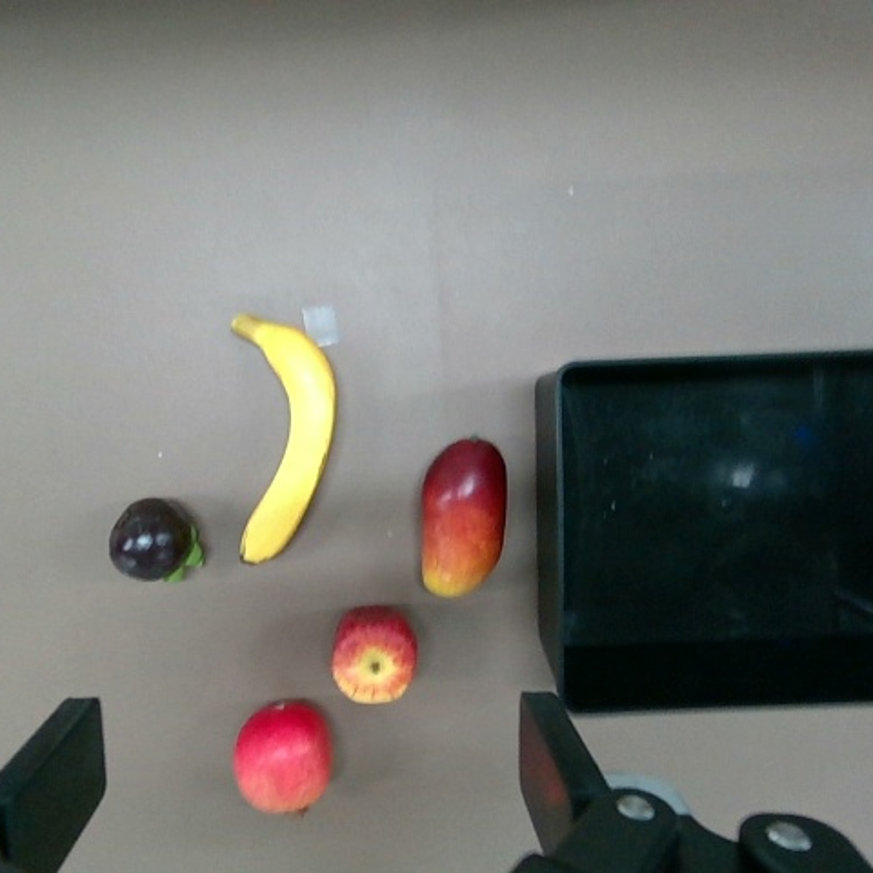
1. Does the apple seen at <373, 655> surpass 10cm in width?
No
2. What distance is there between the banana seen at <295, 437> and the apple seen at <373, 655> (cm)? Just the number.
17.0
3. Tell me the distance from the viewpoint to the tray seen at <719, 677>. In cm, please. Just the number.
50.8
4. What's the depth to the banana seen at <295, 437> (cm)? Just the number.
52.5
